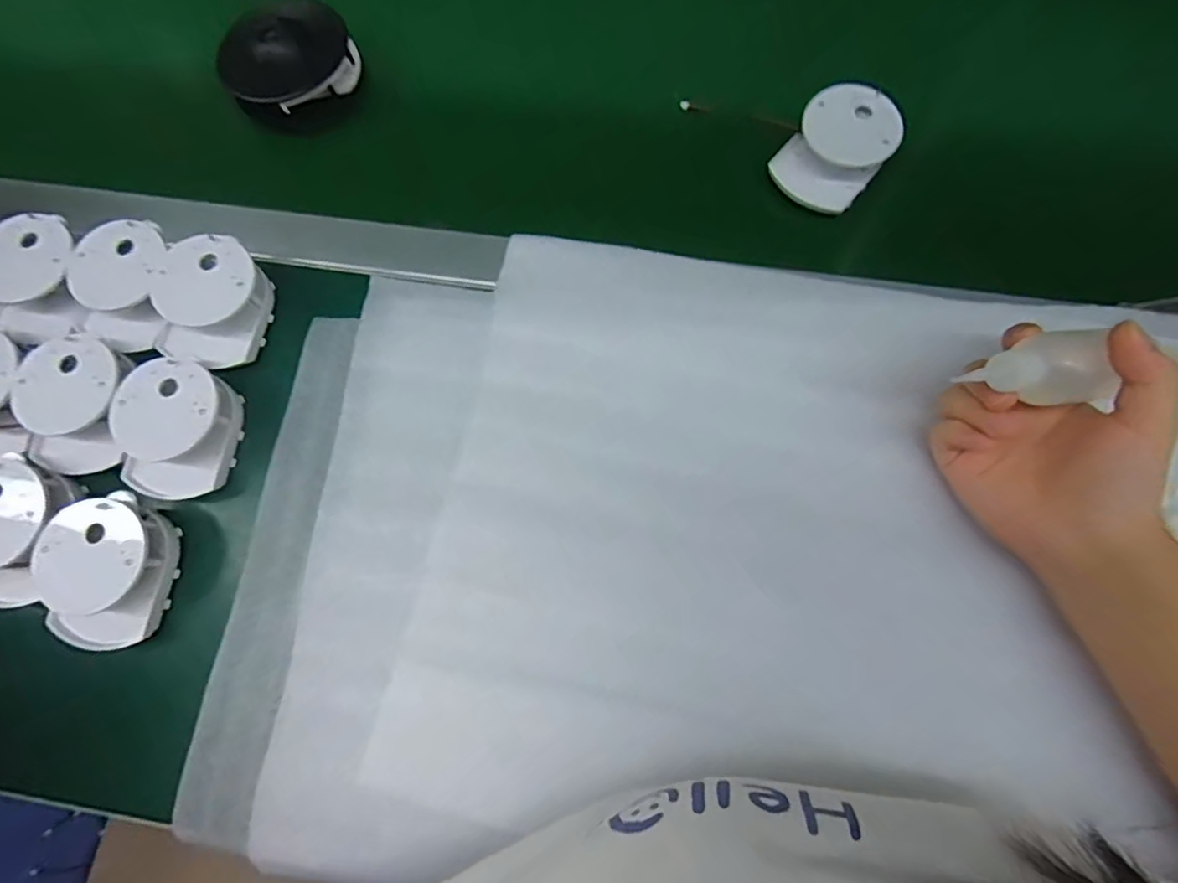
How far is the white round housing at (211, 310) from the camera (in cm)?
35.3
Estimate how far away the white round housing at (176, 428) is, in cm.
33.4
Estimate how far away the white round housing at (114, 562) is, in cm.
31.3
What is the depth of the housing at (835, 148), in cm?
37.0
